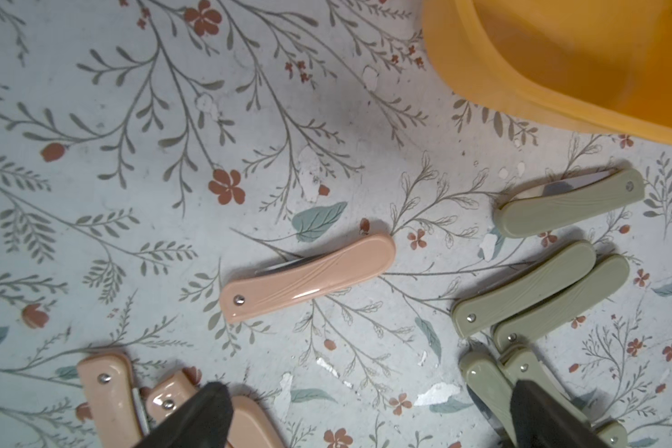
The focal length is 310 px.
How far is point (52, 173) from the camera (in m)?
0.152
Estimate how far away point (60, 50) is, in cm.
14.4
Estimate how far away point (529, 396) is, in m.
0.087
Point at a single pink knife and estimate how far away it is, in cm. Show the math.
Position in the image: (307, 275)
Opposite edges: (220, 307), (395, 248)
Span in the image = √((395 − 220)² + (307 − 248)²) = 185 px
Actual span ≈ 10.0 cm
Distance from the camera = focal length × actual span / span in the image = 310 × 10.0 / 185 = 16.8 cm
